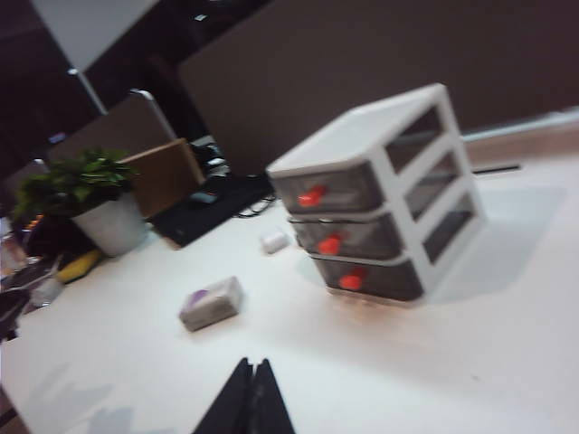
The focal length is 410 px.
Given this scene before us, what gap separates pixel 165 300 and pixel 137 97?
82.0 centimetres

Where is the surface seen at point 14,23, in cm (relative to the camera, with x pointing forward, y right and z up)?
(340.4, -233.5, 159.7)

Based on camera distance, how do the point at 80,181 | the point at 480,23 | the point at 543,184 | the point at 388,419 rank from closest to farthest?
the point at 388,419 < the point at 543,184 < the point at 480,23 < the point at 80,181

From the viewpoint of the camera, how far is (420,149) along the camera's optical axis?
410 millimetres

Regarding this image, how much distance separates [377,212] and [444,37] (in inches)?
15.03

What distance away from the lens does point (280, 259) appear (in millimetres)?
618

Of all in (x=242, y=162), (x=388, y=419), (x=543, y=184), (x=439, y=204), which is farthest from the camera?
(x=242, y=162)

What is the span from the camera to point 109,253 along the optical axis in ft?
3.467

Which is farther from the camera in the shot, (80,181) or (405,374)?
(80,181)

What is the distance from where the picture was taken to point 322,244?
41.4cm

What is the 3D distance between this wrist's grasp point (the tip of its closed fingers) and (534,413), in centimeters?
24.4

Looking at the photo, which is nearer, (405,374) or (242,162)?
(405,374)

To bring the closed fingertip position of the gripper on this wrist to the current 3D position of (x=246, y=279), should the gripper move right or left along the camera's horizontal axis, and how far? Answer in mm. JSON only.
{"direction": "left", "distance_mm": 62}

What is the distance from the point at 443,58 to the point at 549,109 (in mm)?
166

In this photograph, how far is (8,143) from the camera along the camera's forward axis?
351.9cm

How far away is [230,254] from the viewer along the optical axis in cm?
72.2

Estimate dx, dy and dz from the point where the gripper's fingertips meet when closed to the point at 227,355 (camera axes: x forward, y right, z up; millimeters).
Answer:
(361, -65, -118)

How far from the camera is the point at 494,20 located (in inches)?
21.78

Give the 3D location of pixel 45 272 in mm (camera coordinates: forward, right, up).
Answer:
(1018, -613, -140)

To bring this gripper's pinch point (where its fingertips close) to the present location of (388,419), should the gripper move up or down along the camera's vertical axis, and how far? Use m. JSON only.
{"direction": "down", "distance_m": 0.111}

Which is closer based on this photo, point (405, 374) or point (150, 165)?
point (405, 374)

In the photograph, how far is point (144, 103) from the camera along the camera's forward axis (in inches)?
49.66

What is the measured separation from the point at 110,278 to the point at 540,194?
32.31 inches

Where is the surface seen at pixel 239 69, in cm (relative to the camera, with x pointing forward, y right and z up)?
(89.1, -12.0, 31.7)

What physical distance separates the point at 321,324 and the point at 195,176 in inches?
36.41

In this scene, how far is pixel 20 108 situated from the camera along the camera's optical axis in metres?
3.526

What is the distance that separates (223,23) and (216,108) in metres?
0.230
